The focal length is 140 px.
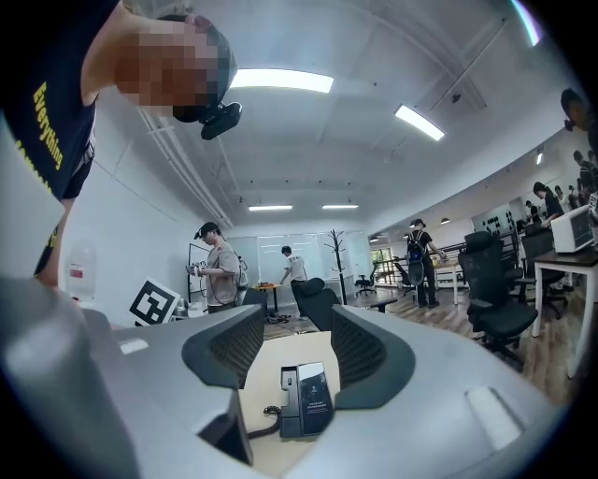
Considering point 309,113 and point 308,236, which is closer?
point 309,113

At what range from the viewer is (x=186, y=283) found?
7.484 feet

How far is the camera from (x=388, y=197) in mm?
4200

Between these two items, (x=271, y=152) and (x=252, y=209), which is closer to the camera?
(x=271, y=152)

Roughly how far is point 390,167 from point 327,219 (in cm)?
279.2

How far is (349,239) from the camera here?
524.0cm

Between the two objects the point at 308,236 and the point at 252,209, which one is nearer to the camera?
the point at 252,209

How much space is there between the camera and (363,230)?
17.940 feet

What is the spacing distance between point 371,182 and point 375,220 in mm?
1395

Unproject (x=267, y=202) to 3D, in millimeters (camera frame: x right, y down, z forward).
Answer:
(-1085, -1214, 4815)

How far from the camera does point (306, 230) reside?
5.059 meters

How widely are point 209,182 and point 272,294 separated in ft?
12.220

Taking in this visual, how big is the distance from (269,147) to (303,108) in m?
1.122

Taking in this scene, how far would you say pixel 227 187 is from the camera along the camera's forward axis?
388.6 centimetres

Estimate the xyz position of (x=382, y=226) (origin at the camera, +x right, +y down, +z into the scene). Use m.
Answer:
(2.993, -0.364, 4.588)

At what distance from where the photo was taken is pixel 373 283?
4.267 metres

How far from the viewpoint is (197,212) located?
3.133m
